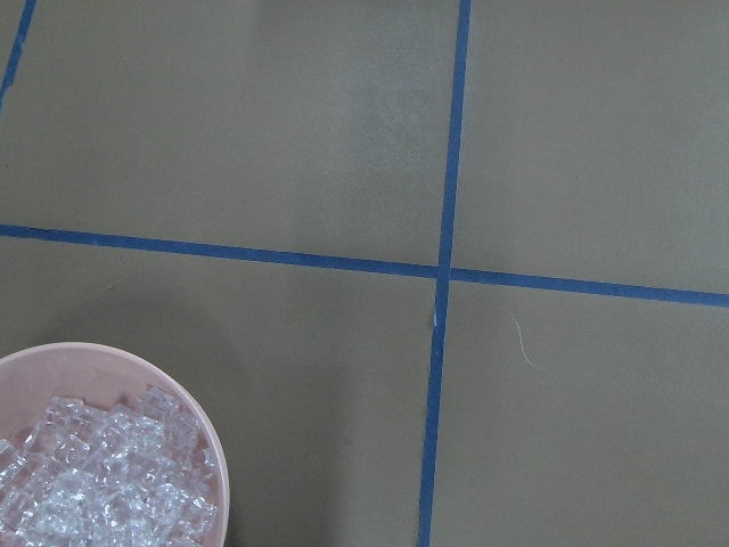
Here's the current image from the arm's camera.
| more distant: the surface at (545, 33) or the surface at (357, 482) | the surface at (545, 33) |
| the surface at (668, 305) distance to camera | 42.4 centimeters |
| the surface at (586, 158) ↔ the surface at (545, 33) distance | 12.5 centimeters |
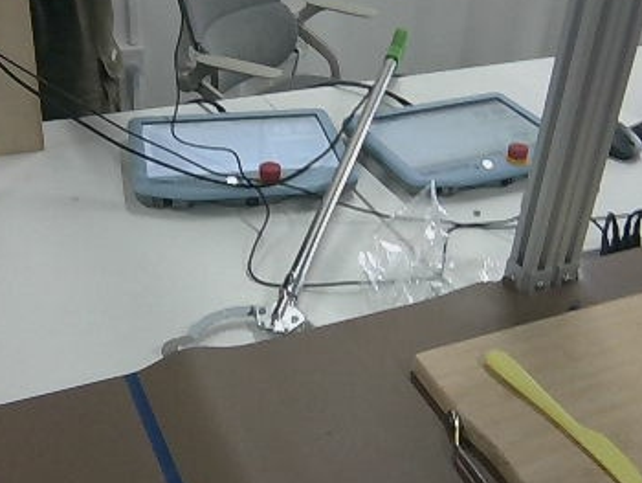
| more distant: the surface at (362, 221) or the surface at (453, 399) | the surface at (362, 221) |
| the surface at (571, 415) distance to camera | 65.2 centimeters |
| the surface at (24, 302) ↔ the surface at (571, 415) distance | 57.5 centimeters |
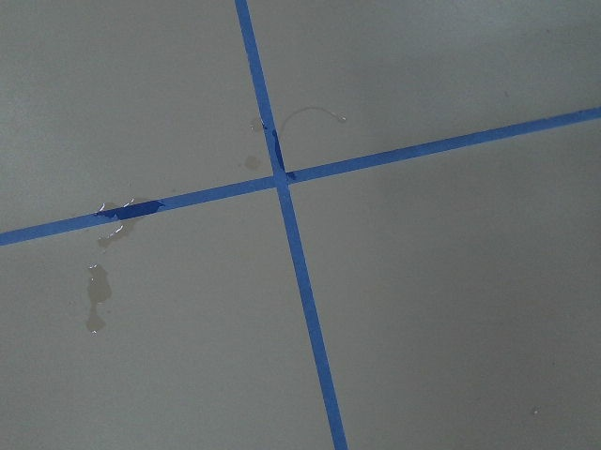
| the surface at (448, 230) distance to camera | 36.4 centimeters |
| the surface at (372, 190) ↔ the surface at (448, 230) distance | 7.1 centimeters |
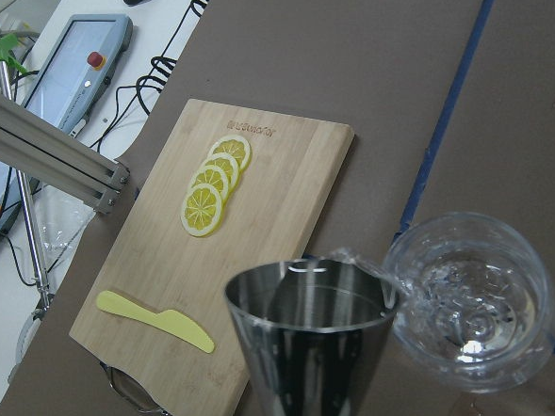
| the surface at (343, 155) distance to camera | 44.8 centimeters |
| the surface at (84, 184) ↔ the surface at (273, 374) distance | 46.2 centimeters |
